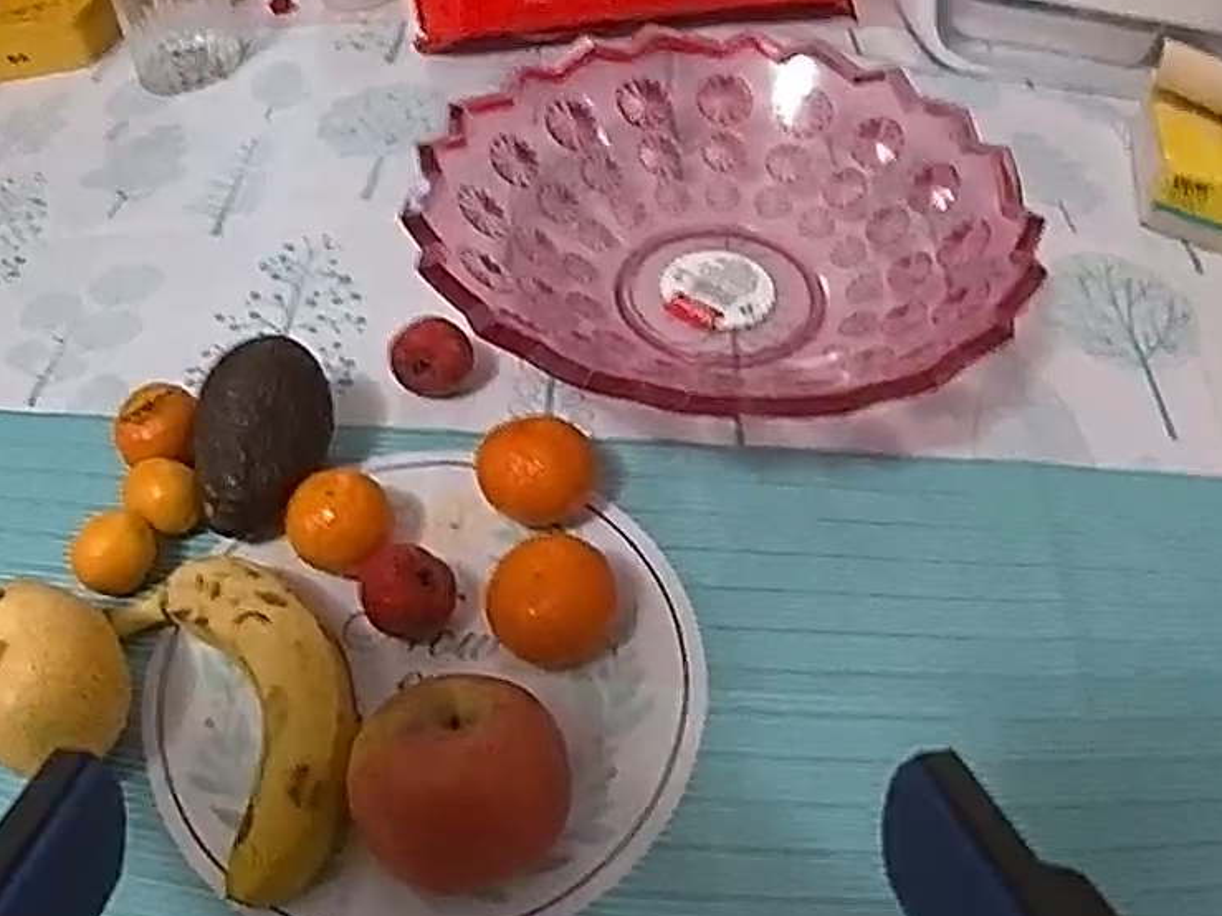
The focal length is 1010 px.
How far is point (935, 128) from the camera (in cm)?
44.4
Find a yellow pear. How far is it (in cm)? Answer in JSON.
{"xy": [35, 672], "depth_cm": 30.6}
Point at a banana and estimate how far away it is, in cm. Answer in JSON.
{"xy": [283, 713], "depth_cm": 32.1}
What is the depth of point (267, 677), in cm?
33.2
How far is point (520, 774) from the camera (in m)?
0.28
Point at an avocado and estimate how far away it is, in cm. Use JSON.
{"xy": [258, 432], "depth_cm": 37.8}
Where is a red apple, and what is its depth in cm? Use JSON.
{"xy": [457, 779], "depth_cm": 27.7}
